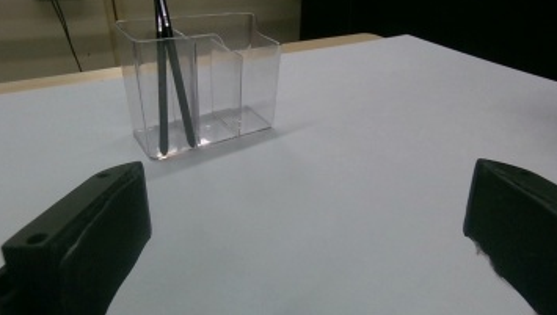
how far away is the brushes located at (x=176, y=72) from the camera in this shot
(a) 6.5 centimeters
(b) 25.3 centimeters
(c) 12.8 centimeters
b

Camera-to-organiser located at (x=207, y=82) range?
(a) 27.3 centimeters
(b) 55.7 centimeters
a

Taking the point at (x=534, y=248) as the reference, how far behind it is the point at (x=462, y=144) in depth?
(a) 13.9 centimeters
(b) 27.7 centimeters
b

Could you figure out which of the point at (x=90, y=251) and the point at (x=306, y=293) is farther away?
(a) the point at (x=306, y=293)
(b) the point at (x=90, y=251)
a

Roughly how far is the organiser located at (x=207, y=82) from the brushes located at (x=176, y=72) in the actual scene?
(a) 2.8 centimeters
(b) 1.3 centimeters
a

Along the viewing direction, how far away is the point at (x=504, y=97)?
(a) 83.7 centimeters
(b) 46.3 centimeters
b

